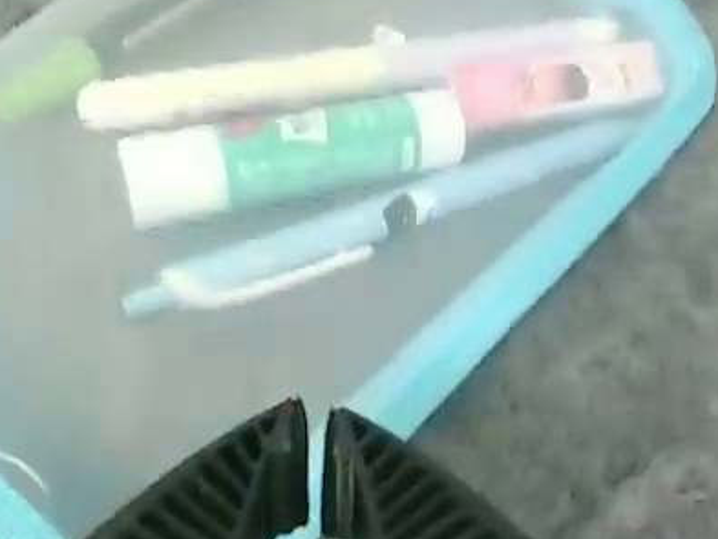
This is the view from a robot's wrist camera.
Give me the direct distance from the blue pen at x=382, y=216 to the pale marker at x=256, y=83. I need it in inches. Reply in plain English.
In the real scene, the blue pen at x=382, y=216 and the pale marker at x=256, y=83 are separated by 1.9 inches, point to point.
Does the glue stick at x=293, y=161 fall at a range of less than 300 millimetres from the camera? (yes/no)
yes
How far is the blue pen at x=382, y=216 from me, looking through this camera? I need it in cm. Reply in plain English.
From where the picture was taken, the blue pen at x=382, y=216 is about 21.5 centimetres away.
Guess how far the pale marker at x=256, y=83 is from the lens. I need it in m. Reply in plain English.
The pale marker at x=256, y=83 lies at roughly 0.216 metres from the camera.
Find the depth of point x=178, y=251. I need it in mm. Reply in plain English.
In this image, the depth of point x=178, y=251 is roughly 205 millimetres.
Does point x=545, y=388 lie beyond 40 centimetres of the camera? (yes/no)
no
